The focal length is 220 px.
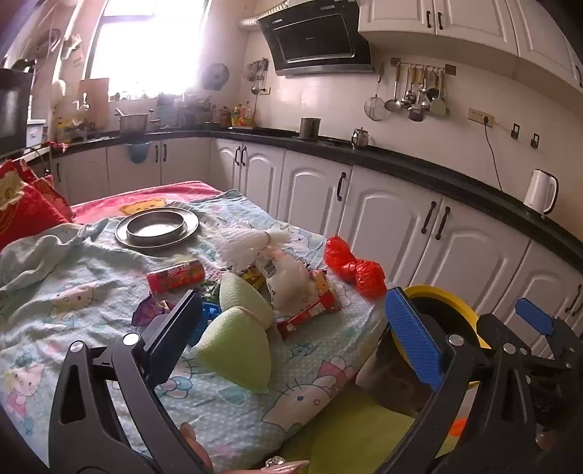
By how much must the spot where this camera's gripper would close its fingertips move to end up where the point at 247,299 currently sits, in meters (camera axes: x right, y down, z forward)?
(-0.048, 0.039, 0.106)

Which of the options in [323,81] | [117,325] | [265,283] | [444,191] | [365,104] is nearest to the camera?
[117,325]

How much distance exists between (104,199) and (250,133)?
38.47 inches

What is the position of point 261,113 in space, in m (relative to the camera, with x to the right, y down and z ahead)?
(-0.284, -1.142, 1.940)

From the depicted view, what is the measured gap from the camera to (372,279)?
0.339 metres

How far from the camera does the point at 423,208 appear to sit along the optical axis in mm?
725

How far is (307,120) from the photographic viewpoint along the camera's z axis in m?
1.323

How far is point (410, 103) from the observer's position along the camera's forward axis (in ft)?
3.466

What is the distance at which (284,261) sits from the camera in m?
0.296

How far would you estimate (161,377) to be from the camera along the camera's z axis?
61 millimetres

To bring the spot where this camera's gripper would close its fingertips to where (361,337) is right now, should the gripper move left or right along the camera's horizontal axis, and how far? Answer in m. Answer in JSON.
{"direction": "right", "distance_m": 0.096}

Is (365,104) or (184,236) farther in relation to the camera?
(365,104)

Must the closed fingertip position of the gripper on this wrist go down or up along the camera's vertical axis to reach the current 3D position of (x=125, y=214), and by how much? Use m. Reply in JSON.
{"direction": "up", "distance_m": 0.084}

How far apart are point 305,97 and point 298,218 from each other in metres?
1.090

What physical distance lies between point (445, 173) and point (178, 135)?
179.0 centimetres

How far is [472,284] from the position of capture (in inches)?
24.63

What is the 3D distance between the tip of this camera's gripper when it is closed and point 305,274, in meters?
0.180

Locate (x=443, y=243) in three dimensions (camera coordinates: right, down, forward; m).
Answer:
(0.561, 0.040, 0.691)

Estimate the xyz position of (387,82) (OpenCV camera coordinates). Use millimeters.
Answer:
(615, -956, 1110)

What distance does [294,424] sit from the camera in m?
0.163

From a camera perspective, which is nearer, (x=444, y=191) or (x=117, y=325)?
(x=117, y=325)

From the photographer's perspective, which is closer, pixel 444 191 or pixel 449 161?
pixel 444 191

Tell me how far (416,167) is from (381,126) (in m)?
0.485

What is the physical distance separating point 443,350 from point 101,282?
0.404 m

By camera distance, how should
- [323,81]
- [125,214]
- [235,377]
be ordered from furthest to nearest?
1. [323,81]
2. [125,214]
3. [235,377]

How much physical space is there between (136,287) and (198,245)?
0.508 ft

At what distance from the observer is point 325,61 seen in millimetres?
1252
